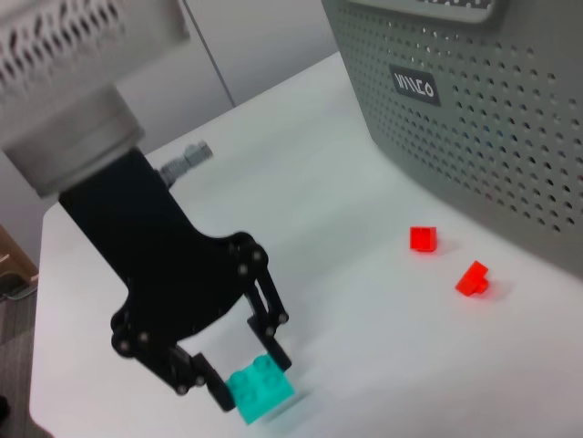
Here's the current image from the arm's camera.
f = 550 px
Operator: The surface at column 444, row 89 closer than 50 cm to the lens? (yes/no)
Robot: yes
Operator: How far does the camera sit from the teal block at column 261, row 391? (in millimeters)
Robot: Around 310 mm.
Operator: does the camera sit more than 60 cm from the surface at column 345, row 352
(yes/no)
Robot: no
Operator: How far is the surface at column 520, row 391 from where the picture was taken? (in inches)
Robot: The camera is 11.0 in from the surface at column 520, row 391.
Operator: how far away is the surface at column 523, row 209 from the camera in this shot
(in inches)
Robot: The depth is 12.5 in.
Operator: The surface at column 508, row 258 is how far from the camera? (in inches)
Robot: I'd say 13.9 in.
